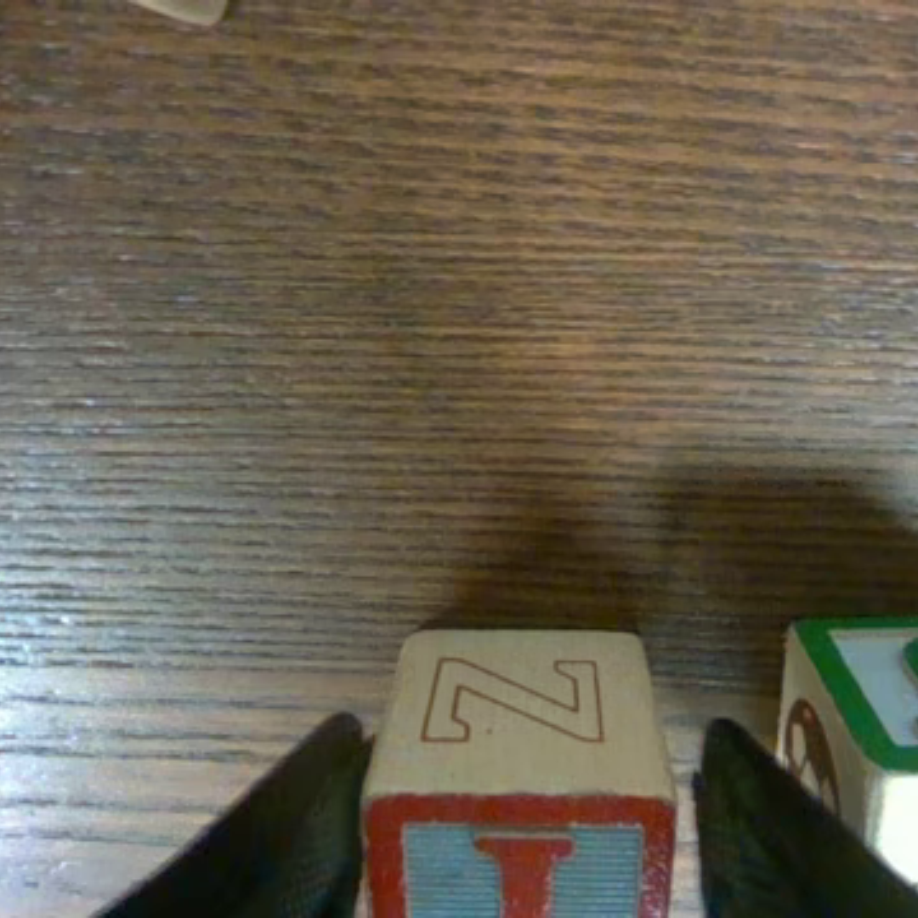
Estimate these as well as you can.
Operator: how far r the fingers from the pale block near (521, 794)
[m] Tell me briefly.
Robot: The pale block near (521, 794) sits 0.021 metres from the gripper's fingertips.
